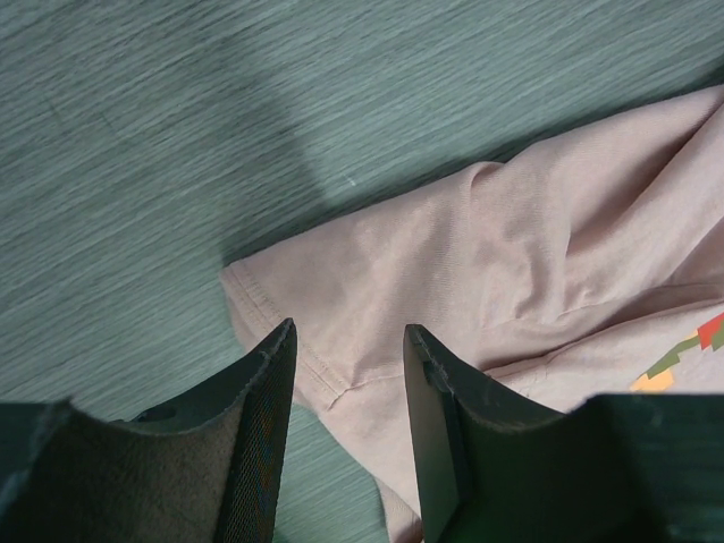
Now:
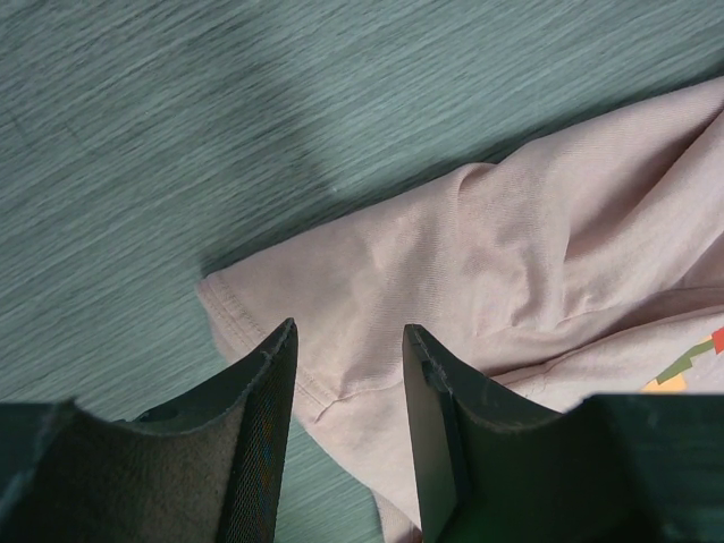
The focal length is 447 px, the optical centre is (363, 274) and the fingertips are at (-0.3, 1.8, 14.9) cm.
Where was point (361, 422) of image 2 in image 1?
[372, 410]
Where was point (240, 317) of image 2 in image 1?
[262, 304]
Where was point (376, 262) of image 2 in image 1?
[392, 253]
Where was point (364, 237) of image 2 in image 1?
[382, 228]
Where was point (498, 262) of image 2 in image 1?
[505, 255]
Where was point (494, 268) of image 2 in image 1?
[501, 261]
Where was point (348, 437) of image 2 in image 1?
[359, 425]
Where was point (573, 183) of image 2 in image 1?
[575, 182]
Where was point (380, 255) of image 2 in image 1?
[397, 246]
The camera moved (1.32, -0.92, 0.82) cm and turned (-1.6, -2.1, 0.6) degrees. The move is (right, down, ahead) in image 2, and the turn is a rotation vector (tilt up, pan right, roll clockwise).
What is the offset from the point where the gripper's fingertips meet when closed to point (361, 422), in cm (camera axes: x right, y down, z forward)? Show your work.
Same point in image 1: (372, 410)
Lens distortion: small
Corrected for the turn = (372, 410) rotated by (1.6, 2.1, -0.6) degrees = (390, 396)
Disparity in x = 390 - 361 = 29 px
Pixels from centre = 390 - 363 = 27 px
Depth = (focal length * move right - pixels from centre * move ahead) / disparity = (447 * 1.32 - 27 * 0.82) / 29 = (590.04 - 22.14) / 29 = 567.9 / 29 = 19.6 cm
Right of the camera = (x - centre x) * depth / focal length = (361 - 363) * 19.6 / 447 = -0.1 cm
Down from the camera = (y - centre y) * depth / focal length = (422 - 274) * 19.6 / 447 = 6.5 cm
From the fingertips = (right, down, depth) - fingertips = (-0.1, 6.5, 19.6) - (-0.3, 1.8, 14.9) = (0.2, 4.7, 4.7) cm
If I closed now, would that point be between the fingertips? no
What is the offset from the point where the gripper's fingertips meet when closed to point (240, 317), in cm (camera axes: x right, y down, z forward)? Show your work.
Same point in image 1: (262, 304)
Lens distortion: small
Corrected for the turn = (262, 304) rotated by (1.6, 2.1, -0.6) degrees = (279, 292)
Disparity in x = 279 - 240 = 39 px
Pixels from centre = 279 - 363 = -84 px
Depth = (focal length * move right - pixels from centre * move ahead) / disparity = (447 * 1.32 - (-84) * 0.82) / 39 = (590.04 - (-68.88)) / 39 = 658.92 / 39 = 16.9 cm
Right of the camera = (x - centre x) * depth / focal length = (240 - 363) * 16.9 / 447 = -4.7 cm
Down from the camera = (y - centre y) * depth / focal length = (317 - 274) * 16.9 / 447 = 1.6 cm
From the fingertips = (right, down, depth) - fingertips = (-4.7, 1.6, 16.9) - (-0.3, 1.8, 14.9) = (-4.4, -0.2, 2.0) cm
If I closed now, would that point be between the fingertips? maybe
